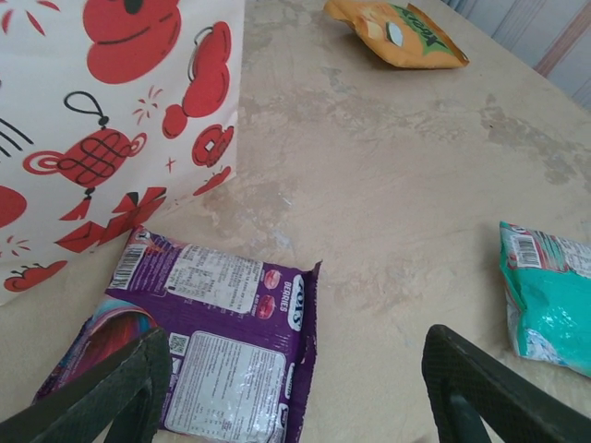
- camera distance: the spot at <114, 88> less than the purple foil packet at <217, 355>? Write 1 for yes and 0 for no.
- 1
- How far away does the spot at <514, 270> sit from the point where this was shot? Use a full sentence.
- Relative to the camera, the spot at <514, 270> sits at a depth of 31.0 cm.
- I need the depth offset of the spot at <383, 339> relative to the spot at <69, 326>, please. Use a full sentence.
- Relative to the camera, the spot at <383, 339> is deeper than the spot at <69, 326> by 3.8 cm.
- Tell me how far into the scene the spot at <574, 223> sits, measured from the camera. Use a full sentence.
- From where the picture was taken, the spot at <574, 223> is about 40.4 cm away.
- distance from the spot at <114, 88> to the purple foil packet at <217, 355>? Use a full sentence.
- From the spot at <114, 88> to the purple foil packet at <217, 355> it is 16.1 cm.
